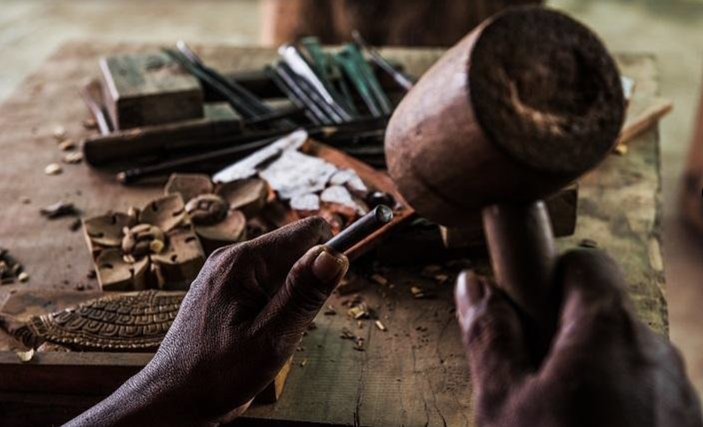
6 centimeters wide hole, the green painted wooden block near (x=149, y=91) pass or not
No.
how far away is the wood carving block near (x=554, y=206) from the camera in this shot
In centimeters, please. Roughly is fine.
114 centimeters.
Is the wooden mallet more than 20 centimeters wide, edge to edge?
No.
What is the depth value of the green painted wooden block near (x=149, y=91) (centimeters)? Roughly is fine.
133 centimeters.
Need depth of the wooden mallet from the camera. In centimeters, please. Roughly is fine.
83 centimeters.
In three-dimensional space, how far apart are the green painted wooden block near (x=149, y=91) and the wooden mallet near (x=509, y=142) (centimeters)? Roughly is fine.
58 centimeters.
